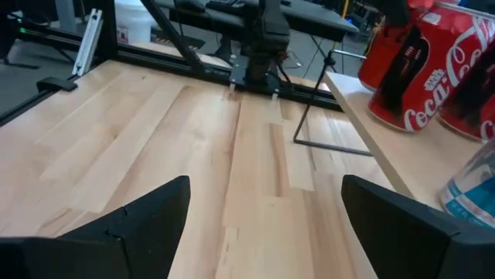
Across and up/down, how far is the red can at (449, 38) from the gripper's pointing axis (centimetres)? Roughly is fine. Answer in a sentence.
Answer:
Aligning the claw with the red can at (449, 38) in gripper coordinates takes 17 centimetres right and 6 centimetres up.
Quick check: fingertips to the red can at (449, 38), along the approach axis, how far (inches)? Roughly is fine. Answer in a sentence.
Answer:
The remaining forward travel before the fingers are even with the red can at (449, 38) is 6 inches.
